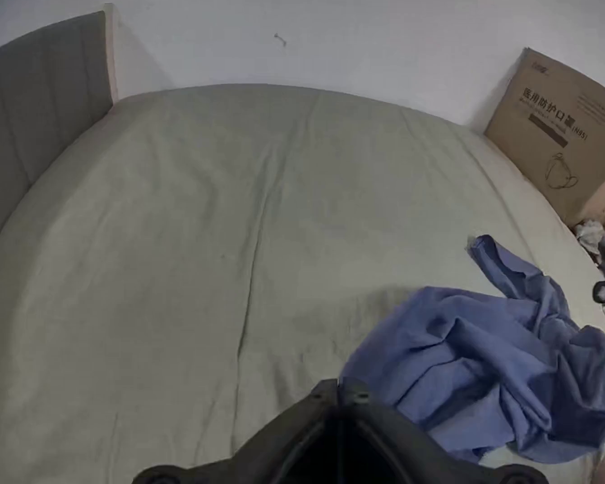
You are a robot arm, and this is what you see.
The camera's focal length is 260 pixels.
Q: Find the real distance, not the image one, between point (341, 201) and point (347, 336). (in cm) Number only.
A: 20.4
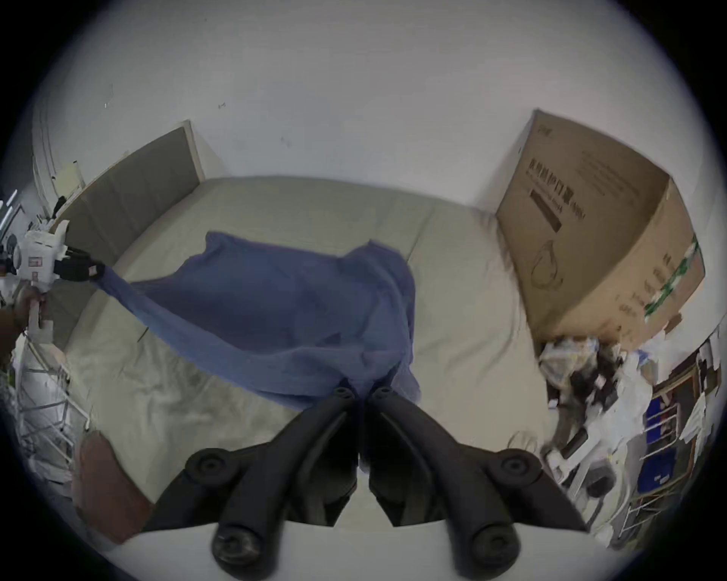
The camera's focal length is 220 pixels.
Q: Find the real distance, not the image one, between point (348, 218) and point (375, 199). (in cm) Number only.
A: 16.3
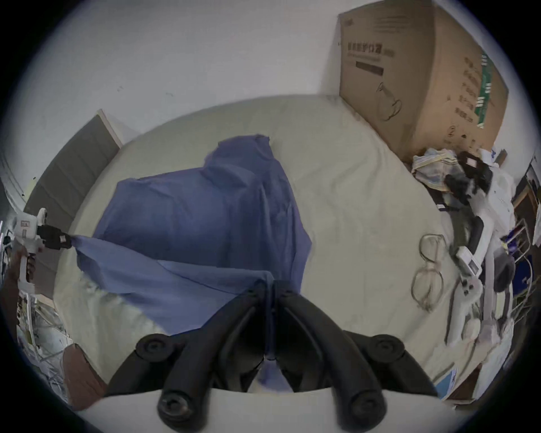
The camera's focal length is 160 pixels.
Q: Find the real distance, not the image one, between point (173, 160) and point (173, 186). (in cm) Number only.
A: 16.3
